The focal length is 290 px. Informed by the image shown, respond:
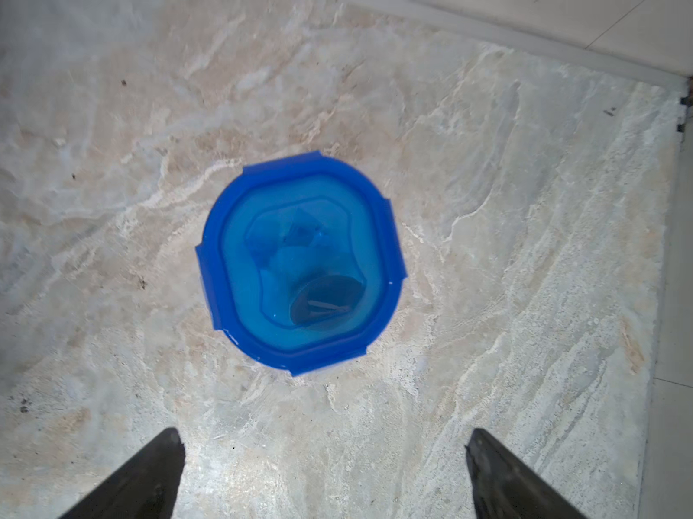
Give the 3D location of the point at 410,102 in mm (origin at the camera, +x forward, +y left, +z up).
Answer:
(300, -60, 141)

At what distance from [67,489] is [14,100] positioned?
1.018 ft

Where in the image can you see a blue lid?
(301, 261)

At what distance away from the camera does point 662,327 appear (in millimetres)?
341

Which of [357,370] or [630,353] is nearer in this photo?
[357,370]

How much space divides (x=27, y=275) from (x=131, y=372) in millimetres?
114

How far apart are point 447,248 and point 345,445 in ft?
0.656

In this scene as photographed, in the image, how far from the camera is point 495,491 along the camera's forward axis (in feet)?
0.248

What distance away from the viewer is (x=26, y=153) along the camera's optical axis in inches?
8.79

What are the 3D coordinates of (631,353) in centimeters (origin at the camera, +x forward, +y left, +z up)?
(33.3, -29.7, -9.4)

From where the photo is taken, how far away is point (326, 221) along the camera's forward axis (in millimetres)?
138

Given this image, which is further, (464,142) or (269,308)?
(464,142)

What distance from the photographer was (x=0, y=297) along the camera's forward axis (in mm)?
211

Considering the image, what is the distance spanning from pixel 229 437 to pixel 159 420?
2.44 inches

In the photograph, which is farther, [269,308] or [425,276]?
[425,276]

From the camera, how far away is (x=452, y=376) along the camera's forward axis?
0.290m

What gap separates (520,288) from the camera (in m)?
0.311

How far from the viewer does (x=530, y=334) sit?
1.018ft
